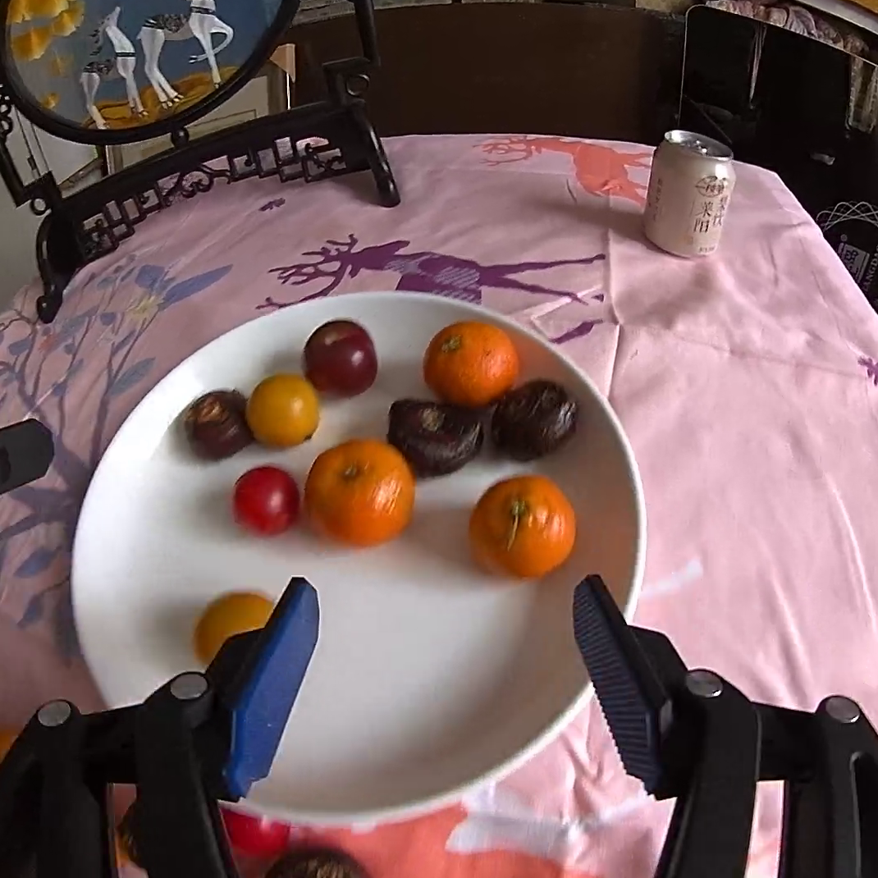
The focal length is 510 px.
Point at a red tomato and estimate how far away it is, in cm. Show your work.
Location: (267, 501)
Endpoints: (265, 466), (265, 534)
Apparent size = 534 - 466 = 68 px
True size ≈ 2.9 cm
Depth = focal length * true size / apparent size = 510 * 2.9 / 68 = 21.8 cm
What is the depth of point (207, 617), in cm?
16.4
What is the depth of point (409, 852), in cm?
14.6
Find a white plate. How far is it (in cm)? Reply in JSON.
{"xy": [445, 672], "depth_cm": 18.3}
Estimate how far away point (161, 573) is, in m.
0.210
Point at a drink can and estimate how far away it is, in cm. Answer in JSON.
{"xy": [691, 186], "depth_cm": 28.9}
